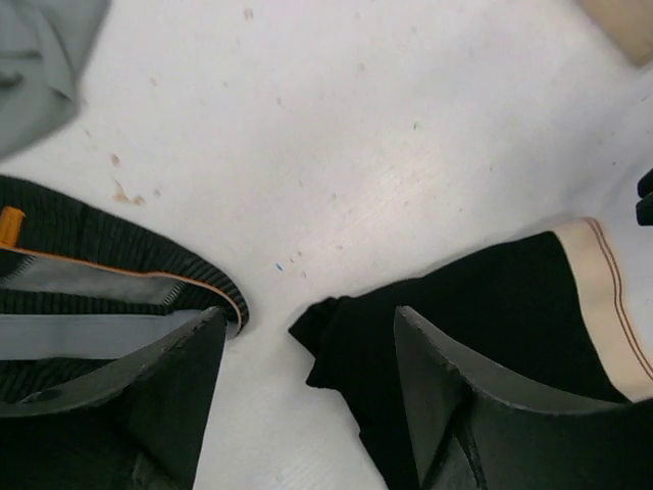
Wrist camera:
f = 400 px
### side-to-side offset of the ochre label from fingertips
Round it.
9 inches left

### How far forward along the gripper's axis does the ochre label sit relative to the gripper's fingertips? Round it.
Roughly 5 inches

